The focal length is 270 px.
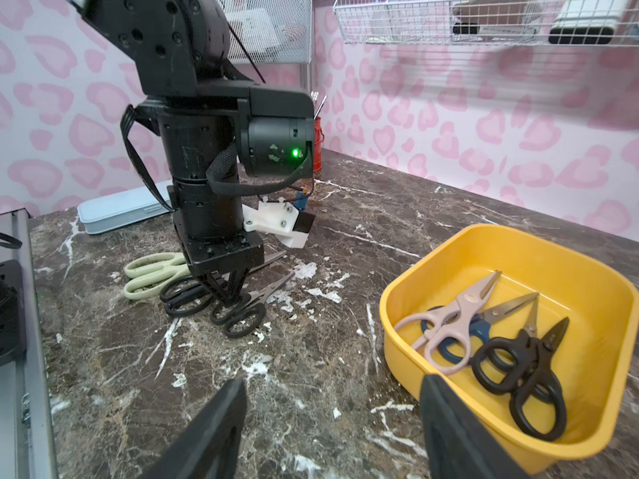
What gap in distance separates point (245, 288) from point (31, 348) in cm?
22.0

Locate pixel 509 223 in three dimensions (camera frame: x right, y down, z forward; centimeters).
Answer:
(34.5, -2.7, 47.3)

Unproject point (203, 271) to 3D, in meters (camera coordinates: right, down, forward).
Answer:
(-0.101, 0.026, 0.239)

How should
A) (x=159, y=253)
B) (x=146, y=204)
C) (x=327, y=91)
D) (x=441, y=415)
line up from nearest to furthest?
(x=441, y=415) < (x=159, y=253) < (x=146, y=204) < (x=327, y=91)

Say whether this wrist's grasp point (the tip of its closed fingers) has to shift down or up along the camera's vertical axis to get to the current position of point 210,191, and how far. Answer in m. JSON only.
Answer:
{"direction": "up", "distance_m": 0.089}

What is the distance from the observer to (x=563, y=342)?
273mm

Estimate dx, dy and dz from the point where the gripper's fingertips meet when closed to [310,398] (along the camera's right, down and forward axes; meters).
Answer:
(-0.012, 0.082, 0.144)

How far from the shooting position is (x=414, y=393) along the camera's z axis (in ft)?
0.740

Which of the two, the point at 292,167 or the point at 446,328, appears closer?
the point at 292,167

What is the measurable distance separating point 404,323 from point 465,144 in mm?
492

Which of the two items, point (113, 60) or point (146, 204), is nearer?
point (146, 204)

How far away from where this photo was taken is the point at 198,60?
0.588 ft

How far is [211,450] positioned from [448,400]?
71 millimetres

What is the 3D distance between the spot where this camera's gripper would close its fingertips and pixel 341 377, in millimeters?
175

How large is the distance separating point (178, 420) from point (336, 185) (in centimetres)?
50.0

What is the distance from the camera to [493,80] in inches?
20.55

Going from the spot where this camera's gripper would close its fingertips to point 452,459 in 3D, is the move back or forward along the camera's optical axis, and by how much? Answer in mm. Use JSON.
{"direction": "back", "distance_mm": 24}

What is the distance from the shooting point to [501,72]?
507 millimetres

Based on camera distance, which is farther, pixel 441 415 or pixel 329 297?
pixel 329 297

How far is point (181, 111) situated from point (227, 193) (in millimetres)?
64

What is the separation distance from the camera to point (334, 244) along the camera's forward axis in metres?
0.432

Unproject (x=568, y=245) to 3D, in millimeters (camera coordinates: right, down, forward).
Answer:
(402, 9, 416)

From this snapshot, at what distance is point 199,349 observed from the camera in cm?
28.4

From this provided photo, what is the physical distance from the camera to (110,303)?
0.339m

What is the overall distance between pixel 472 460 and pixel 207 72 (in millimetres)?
241

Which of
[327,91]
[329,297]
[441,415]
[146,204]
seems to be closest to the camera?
[441,415]

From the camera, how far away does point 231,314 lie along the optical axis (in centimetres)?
31.4
